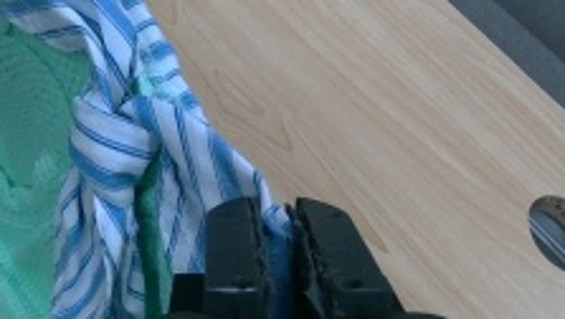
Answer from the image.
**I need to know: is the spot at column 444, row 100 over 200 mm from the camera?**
yes

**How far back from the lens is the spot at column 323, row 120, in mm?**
about 313 mm

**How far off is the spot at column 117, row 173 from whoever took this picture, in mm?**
about 96 mm

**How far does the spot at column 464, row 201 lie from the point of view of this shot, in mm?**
about 316 mm

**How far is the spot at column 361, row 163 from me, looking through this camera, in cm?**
about 30.6 cm

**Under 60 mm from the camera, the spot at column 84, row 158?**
no

